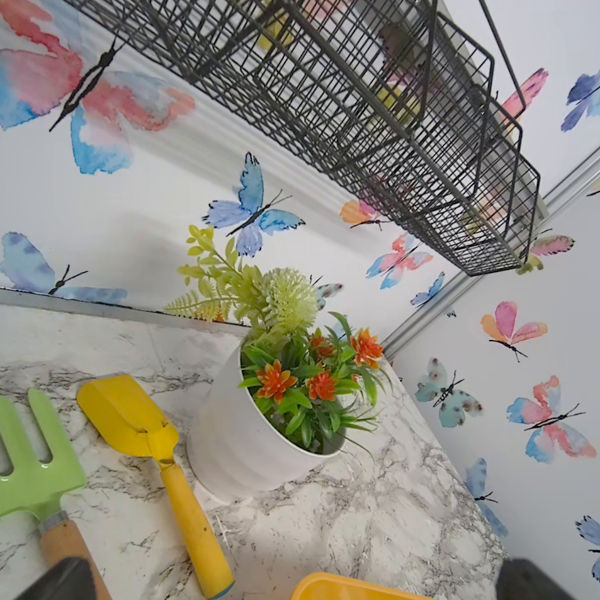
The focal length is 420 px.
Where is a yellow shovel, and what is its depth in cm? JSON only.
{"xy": [120, 410], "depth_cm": 36.4}
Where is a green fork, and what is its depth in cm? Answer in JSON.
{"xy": [32, 488], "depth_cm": 29.7}
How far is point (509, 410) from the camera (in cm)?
84.8
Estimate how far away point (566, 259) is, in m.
0.812
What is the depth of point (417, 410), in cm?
87.7
